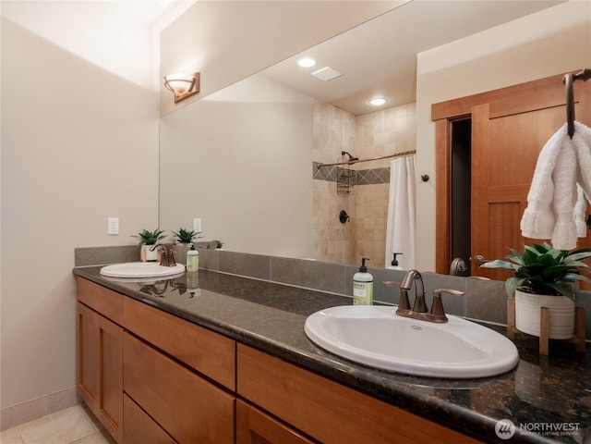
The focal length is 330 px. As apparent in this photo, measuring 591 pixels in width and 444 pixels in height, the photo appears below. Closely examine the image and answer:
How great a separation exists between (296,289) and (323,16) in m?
1.21

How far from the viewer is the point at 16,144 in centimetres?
184

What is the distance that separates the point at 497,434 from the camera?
19.7 inches

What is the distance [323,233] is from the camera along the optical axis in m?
1.48

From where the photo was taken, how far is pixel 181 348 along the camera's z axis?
1.15 meters

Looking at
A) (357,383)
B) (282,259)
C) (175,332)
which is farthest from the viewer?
(282,259)

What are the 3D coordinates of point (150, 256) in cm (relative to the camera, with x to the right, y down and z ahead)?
(-97, 23, 225)

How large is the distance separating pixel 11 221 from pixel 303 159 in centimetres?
163

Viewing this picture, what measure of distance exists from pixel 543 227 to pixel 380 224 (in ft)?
1.85

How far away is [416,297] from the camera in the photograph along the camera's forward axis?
100 centimetres

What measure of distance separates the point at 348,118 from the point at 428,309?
0.81m

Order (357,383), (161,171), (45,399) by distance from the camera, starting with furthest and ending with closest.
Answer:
(161,171)
(45,399)
(357,383)

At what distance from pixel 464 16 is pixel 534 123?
0.44 meters

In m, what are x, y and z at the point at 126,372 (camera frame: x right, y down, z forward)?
(-0.75, 0.67, 1.48)

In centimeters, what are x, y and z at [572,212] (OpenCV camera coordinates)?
(62, -2, 75)

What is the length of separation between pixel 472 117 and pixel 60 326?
242 centimetres

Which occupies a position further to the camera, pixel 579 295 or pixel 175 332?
pixel 175 332

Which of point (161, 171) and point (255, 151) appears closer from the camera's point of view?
point (255, 151)

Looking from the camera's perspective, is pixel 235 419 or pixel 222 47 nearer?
pixel 235 419

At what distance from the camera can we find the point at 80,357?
6.57 feet

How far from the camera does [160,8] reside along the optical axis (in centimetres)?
228

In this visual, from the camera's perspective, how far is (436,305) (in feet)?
3.12

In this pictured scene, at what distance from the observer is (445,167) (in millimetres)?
1121
